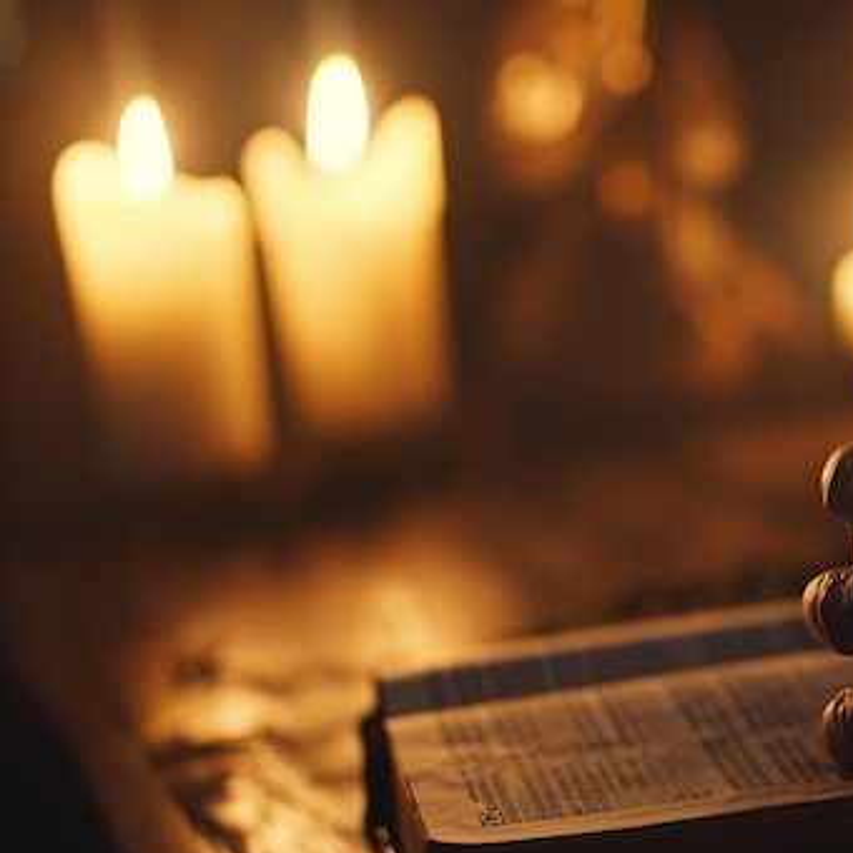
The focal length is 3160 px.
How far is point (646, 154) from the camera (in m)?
1.08
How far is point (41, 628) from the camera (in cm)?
84.7
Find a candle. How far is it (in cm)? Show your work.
Pixel: (357, 257)
Edges: (337, 56), (367, 432)
Size in the image = √((367 - 337)² + (432 - 56)²) = 377 px
Real size ≈ 12.0 cm
Distance from the camera = focal length · real size / size in the image = 3160 · 12.0 / 377 = 100.6 cm
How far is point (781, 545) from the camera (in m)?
0.89
